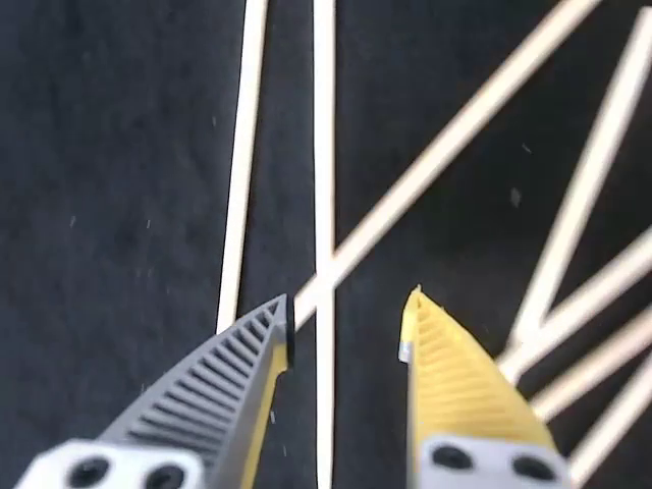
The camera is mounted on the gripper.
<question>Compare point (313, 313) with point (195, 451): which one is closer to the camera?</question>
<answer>point (195, 451)</answer>
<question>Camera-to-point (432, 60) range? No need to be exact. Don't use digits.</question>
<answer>thirteen centimetres</answer>
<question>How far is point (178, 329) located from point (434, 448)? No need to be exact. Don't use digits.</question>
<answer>eleven centimetres</answer>
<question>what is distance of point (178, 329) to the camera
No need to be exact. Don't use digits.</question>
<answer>sixteen centimetres</answer>
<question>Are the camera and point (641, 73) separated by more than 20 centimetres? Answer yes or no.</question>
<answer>no</answer>
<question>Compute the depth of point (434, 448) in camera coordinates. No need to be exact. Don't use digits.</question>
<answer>seven centimetres</answer>
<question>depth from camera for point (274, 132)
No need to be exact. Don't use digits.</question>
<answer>fourteen centimetres</answer>
